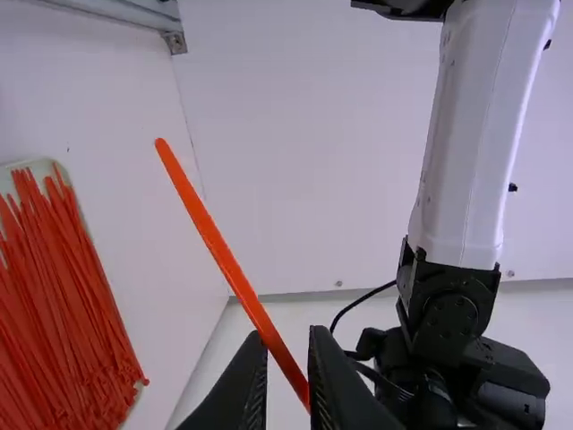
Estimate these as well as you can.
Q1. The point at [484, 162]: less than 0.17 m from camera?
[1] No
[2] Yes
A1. [1] No

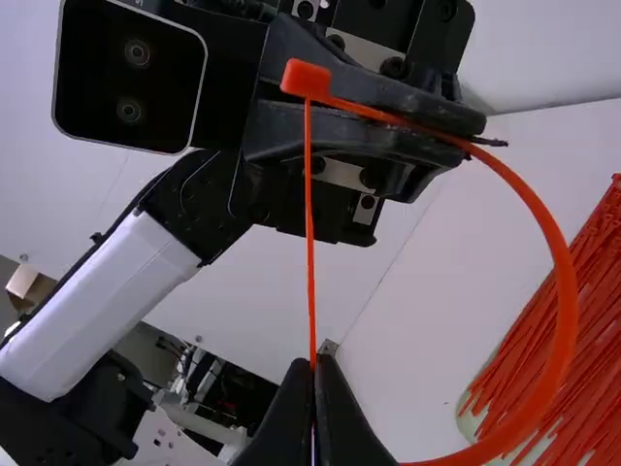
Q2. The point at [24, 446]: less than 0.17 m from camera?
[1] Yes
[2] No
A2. [2] No

